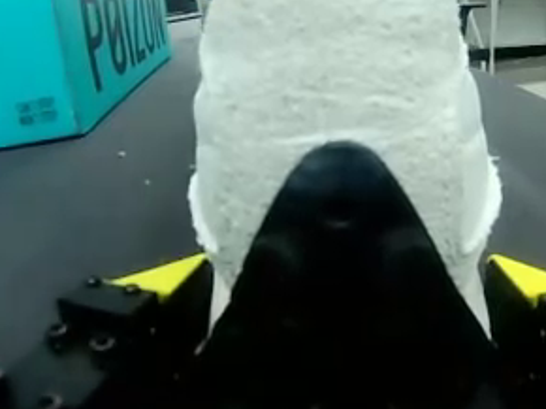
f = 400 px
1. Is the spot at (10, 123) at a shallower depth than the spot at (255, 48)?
Nope
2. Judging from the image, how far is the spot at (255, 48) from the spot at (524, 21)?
Approximately 3.870 m
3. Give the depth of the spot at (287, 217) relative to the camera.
Approximately 0.072 m
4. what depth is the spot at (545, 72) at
Approximately 2.644 m
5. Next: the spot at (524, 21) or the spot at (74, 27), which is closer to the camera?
The spot at (74, 27)
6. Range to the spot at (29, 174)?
Approximately 0.278 m
